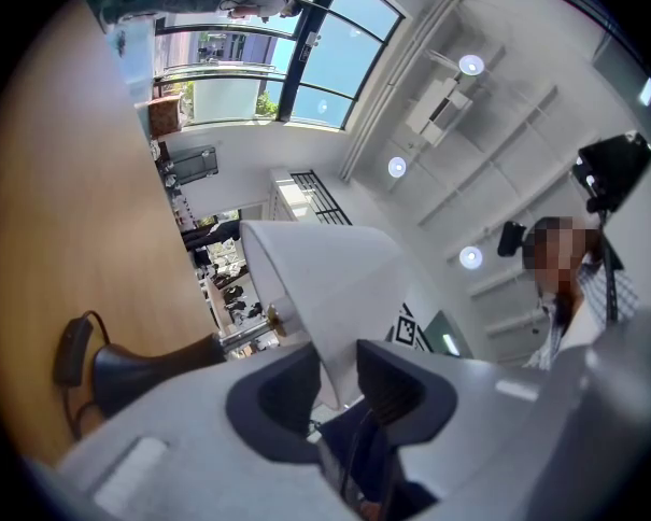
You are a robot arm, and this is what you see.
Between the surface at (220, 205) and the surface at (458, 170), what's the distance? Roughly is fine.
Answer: Around 582 centimeters.
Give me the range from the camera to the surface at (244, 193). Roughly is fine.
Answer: Around 369 centimeters.
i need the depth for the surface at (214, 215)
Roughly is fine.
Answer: Around 372 centimeters.
